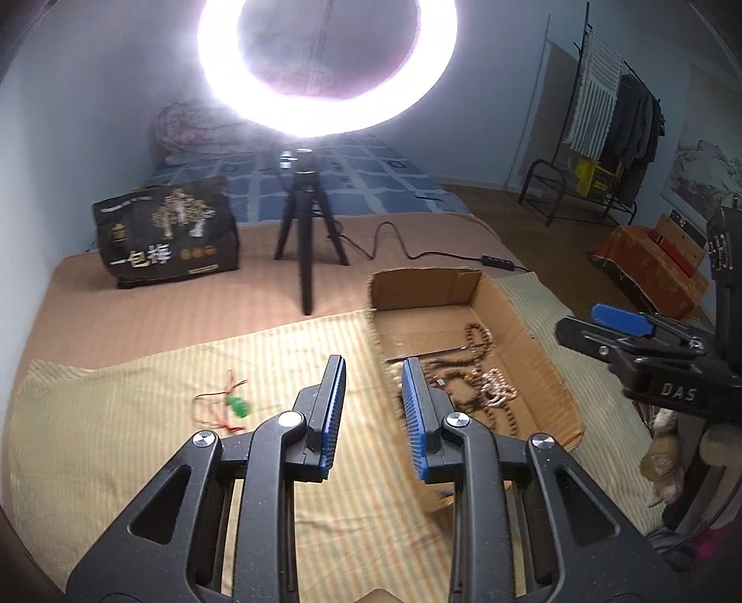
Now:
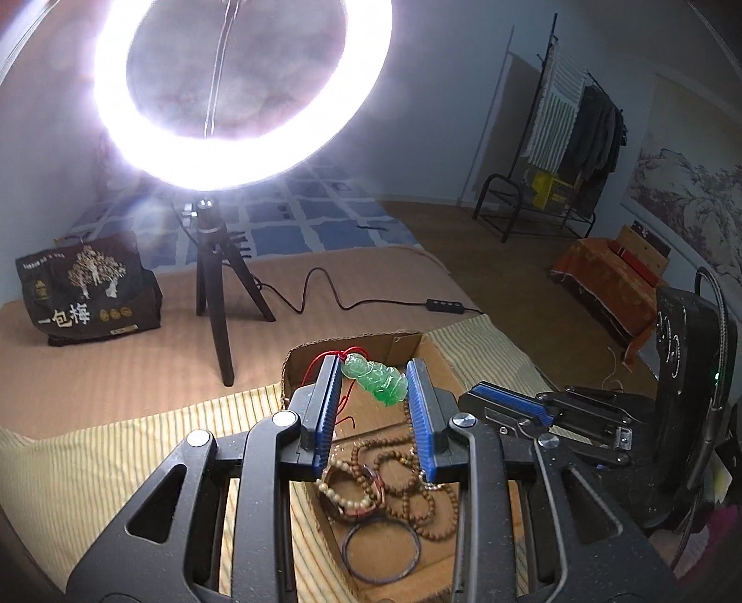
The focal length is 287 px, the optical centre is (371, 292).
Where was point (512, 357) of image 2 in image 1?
[557, 309]
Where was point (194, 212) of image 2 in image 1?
[292, 157]
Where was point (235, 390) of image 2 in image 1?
[315, 317]
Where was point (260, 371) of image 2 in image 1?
[337, 303]
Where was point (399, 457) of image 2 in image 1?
[463, 375]
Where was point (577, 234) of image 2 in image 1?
[618, 223]
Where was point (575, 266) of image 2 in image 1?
[616, 251]
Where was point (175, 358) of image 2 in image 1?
[255, 292]
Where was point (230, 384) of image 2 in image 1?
[309, 313]
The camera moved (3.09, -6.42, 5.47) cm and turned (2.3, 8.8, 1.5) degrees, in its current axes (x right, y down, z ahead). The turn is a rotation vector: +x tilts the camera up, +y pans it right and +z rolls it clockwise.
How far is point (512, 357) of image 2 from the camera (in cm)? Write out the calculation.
In image 1: (557, 309)
Lens distortion: too large to triangulate
Depth: about 41.0 cm
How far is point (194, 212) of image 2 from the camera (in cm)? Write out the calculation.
In image 1: (292, 157)
Lens distortion: too large to triangulate
Depth: about 23.0 cm
